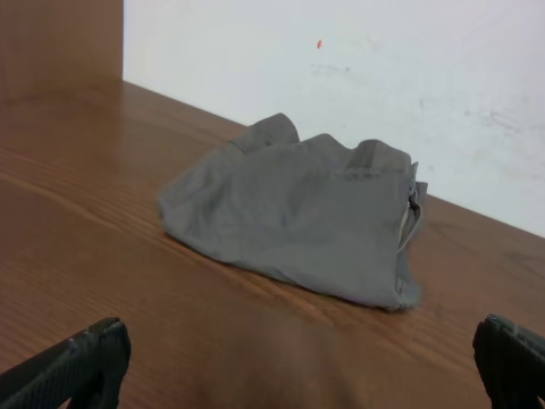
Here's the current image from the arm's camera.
In this image, the depth of point (134, 18) is roughly 25.9 in.
In this image, the depth of point (514, 43) is roughly 18.2 in.
From the camera, point (362, 26) is more distant than point (516, 300) by 4.9 in.
Measured from the camera, point (388, 218) is 14.5 in away.
The distance from the camera to point (337, 280) is 12.8 in.
The z-distance from the camera to point (324, 308) is 13.2 in.
